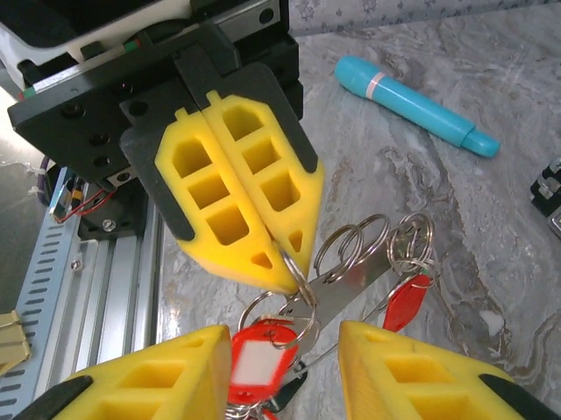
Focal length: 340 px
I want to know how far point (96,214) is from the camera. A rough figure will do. 15 in
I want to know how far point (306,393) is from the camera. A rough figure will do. 11 in
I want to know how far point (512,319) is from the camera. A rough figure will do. 12 in
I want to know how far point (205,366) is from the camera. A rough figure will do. 3 in
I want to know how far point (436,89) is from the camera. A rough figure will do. 19 in
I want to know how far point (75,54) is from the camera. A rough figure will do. 4 in
